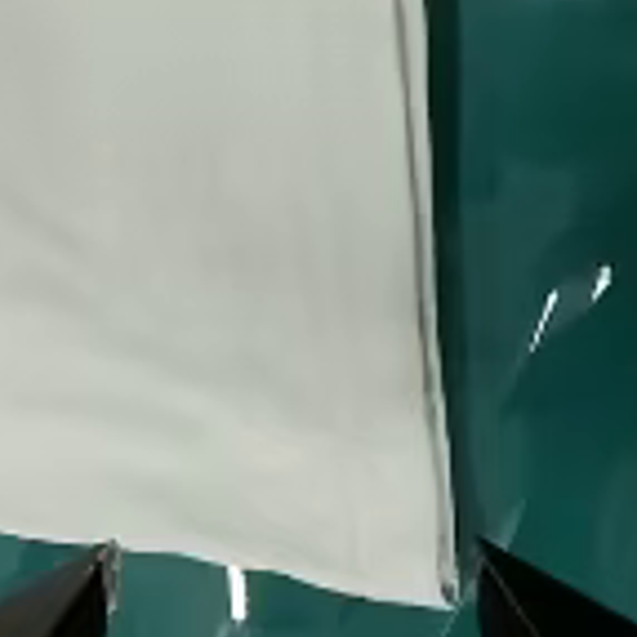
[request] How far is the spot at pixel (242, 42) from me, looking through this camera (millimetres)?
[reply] Approximately 193 mm.
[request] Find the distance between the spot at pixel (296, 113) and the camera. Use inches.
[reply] Somewhere near 7.8 in.
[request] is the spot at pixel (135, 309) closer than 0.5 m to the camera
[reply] yes
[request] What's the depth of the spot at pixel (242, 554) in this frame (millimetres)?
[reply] About 260 mm from the camera.
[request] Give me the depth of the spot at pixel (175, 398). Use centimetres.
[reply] Estimated at 23.8 cm.
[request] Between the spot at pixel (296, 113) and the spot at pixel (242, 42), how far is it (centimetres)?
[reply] Roughly 1.6 cm.
